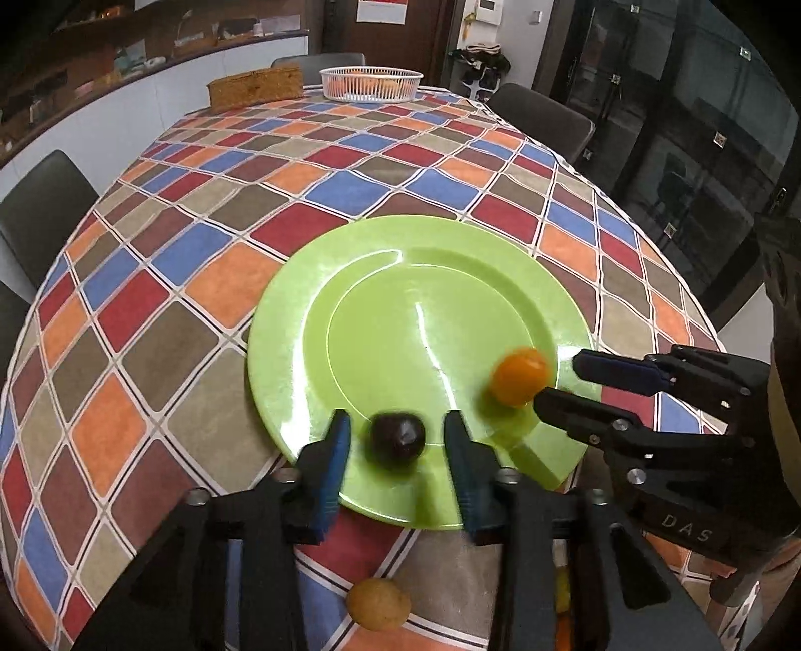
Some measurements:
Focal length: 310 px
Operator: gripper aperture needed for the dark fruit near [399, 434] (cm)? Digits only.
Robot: 2.3
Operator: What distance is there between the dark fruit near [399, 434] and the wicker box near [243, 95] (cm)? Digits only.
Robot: 86.8
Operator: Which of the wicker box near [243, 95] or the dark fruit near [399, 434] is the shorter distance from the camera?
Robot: dark fruit
